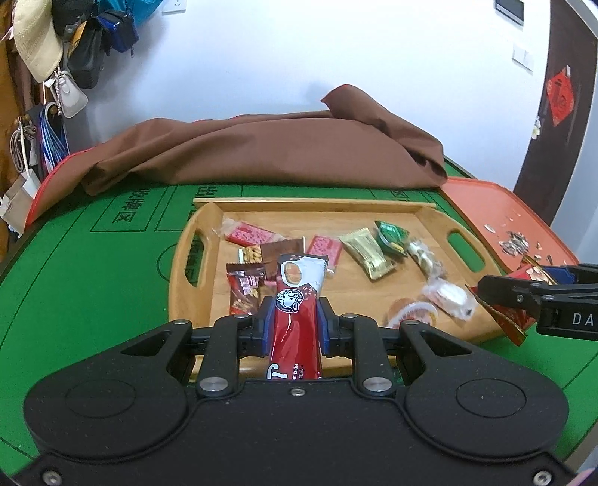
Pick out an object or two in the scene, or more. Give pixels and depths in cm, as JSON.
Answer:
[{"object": "wooden tray", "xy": [422, 217], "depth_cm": 41.1}, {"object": "gold packet", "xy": [368, 254], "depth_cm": 31.2}, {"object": "green felt worktop", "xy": [93, 262], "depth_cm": 28.4}]

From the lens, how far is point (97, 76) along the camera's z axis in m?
0.555

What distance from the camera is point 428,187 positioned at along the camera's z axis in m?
0.560

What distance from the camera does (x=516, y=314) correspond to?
0.133 m

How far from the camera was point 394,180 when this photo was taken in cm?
51.8

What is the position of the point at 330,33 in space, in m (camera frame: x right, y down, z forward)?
(0.113, -0.697, 0.769)

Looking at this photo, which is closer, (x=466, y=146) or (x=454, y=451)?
(x=454, y=451)

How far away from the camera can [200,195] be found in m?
0.439

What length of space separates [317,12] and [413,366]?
1024 millimetres

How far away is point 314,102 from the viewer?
918mm

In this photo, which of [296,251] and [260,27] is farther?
[260,27]

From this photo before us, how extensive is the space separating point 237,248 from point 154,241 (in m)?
0.119

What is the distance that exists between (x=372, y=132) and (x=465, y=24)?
0.818m

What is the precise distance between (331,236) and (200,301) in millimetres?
185

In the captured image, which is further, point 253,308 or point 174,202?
point 174,202

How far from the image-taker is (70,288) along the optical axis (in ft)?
0.799

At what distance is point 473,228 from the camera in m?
0.429

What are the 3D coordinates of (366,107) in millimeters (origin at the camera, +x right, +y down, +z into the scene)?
(178, -334, 659)
